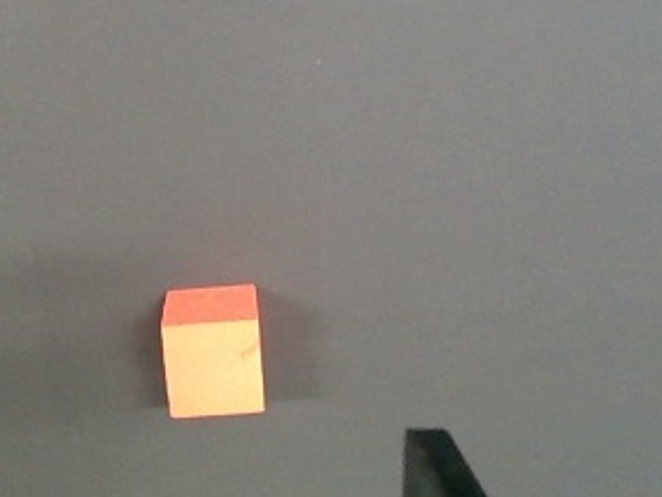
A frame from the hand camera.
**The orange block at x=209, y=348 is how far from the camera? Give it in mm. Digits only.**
554

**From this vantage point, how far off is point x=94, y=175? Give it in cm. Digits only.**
56.7

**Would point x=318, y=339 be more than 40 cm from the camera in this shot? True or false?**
true

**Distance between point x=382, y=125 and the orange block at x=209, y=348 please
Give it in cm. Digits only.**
18.1

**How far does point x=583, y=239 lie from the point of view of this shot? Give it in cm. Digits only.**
62.1

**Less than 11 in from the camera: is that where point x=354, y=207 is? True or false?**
false

